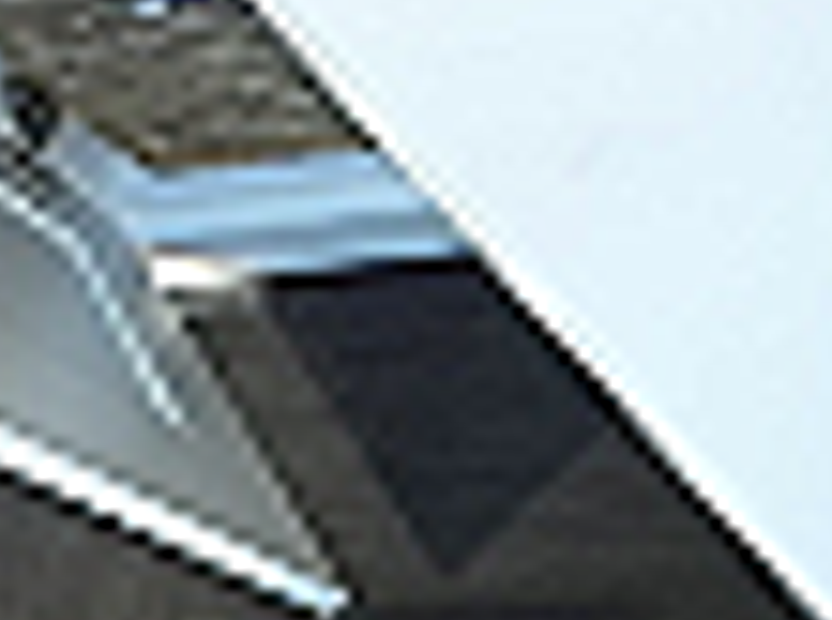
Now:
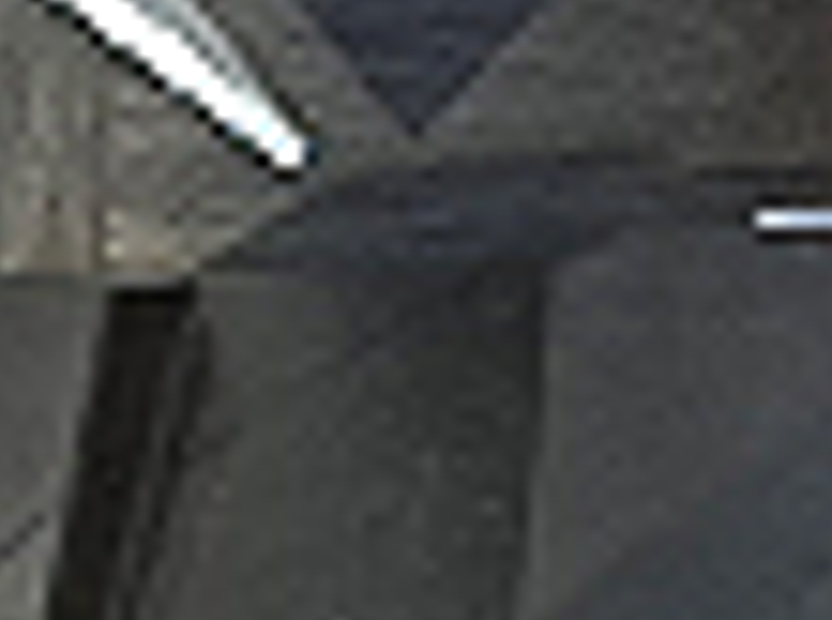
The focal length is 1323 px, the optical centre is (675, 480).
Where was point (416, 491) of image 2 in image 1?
out of view
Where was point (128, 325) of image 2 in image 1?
out of view
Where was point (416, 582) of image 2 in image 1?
out of view
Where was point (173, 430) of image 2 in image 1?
out of view
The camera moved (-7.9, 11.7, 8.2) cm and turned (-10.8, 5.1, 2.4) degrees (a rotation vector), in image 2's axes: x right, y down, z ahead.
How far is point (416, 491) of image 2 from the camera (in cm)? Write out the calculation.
Same point in image 1: out of view, so can't triangulate
Depth ≈ 51.4 cm
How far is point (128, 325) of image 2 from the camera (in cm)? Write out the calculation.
Same point in image 1: out of view, so can't triangulate
Depth ≈ 54.1 cm
